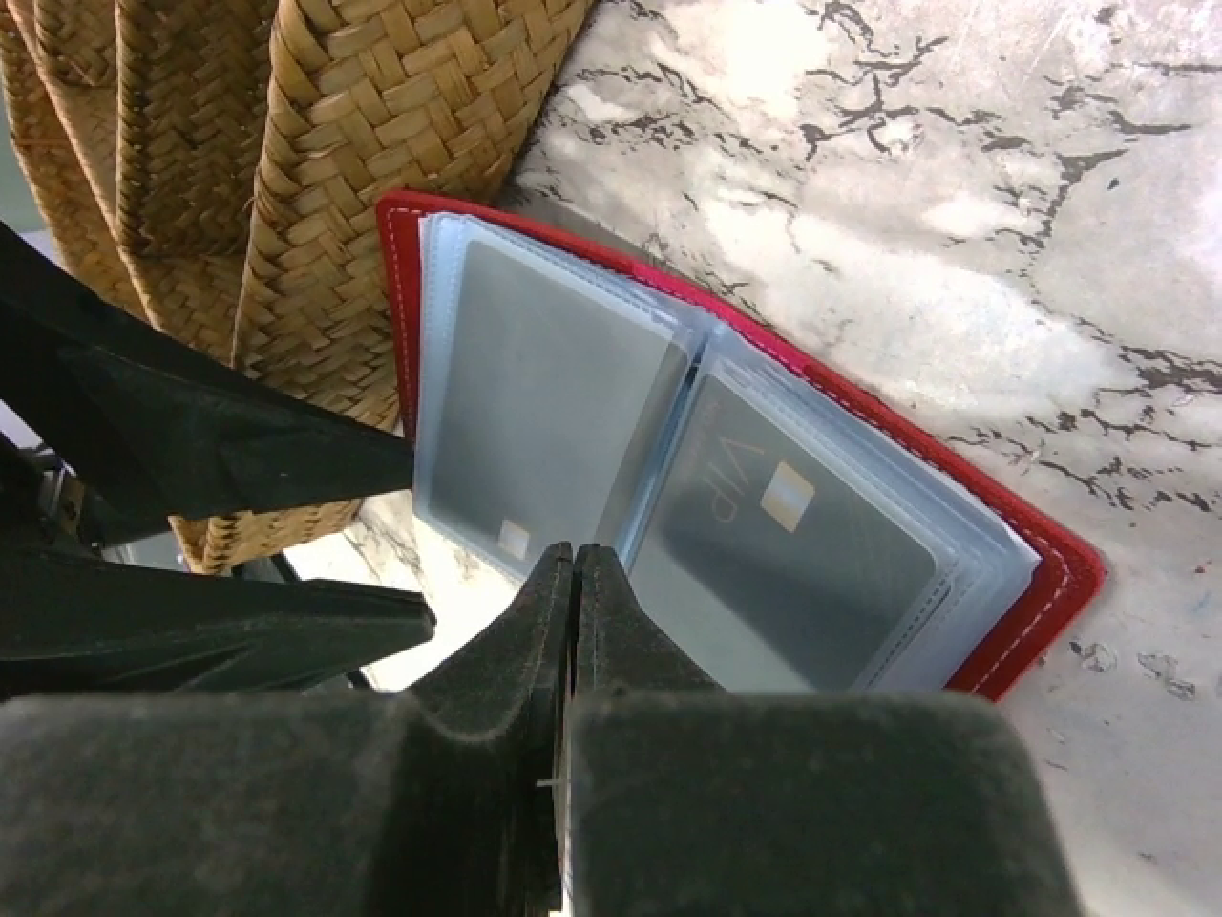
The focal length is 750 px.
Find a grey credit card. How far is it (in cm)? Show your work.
Location: (760, 543)
Edges: (662, 483), (874, 656)
Apparent size = √((874 − 662)² + (656 − 483)²) = 274 px
Actual size ≈ 5.3 cm
Distance from the camera = focal length × actual size / apparent size = 750 × 5.3 / 274 = 14.5 cm
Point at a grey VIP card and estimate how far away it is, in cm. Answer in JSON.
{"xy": [562, 386], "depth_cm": 16.3}
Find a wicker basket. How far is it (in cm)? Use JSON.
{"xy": [210, 144], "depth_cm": 22.6}
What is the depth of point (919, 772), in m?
0.03
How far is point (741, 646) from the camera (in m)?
0.15
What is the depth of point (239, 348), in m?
0.18
